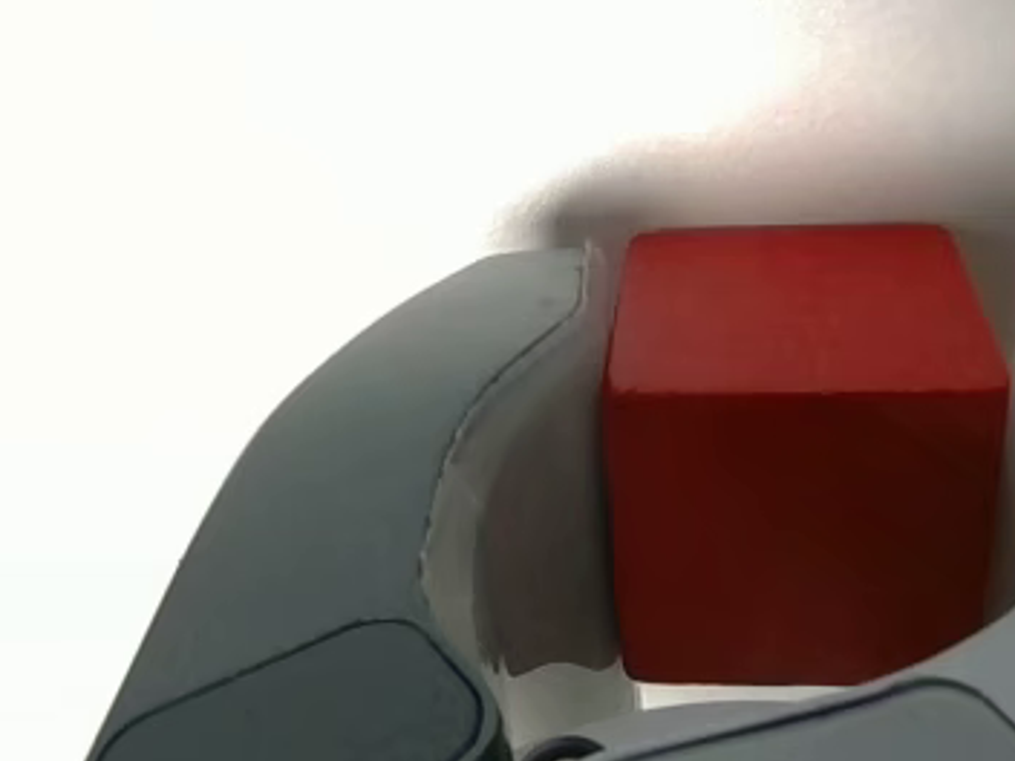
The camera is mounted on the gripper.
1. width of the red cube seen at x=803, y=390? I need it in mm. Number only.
39
